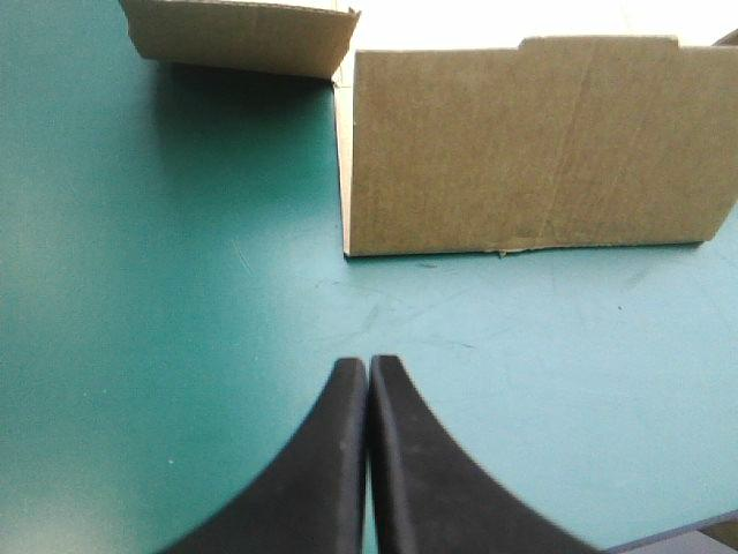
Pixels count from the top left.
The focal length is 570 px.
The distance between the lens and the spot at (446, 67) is 20.6 cm.
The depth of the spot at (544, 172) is 24.6 cm.
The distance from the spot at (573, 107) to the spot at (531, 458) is 14.2 cm.
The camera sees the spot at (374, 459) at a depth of 10.0 cm.
